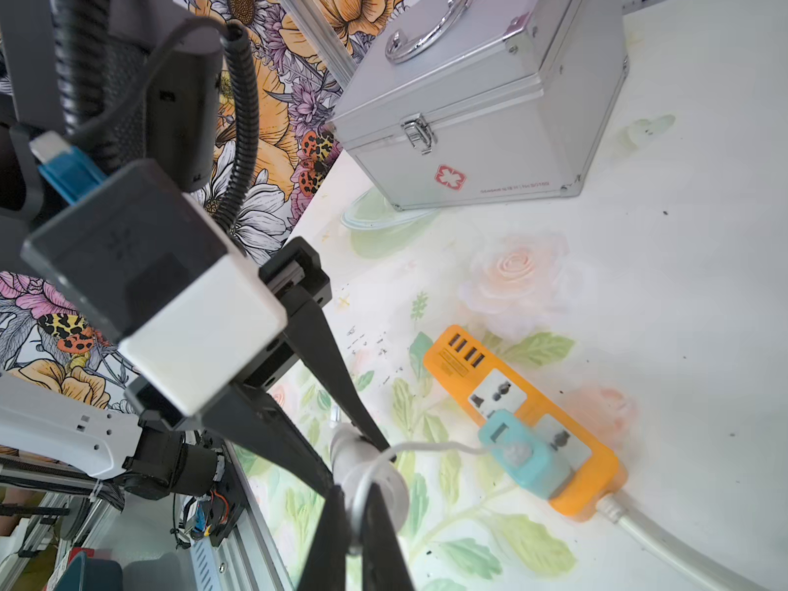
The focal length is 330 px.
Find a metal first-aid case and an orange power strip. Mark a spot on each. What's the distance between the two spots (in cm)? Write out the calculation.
Metal first-aid case: at (475, 105), depth ≈ 30.6 cm
Orange power strip: at (484, 384), depth ≈ 27.1 cm
Gap in the image plane ≈ 23.3 cm
Depth gap = 30.6 − 27.1 = 3.5 cm
Distance = √(gap in the image plane² + depth gap²) = √(23.3² + 3.5²) = 23.6 cm
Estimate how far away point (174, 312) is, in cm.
7.4
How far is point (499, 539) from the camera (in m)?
0.246
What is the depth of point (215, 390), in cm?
7.7
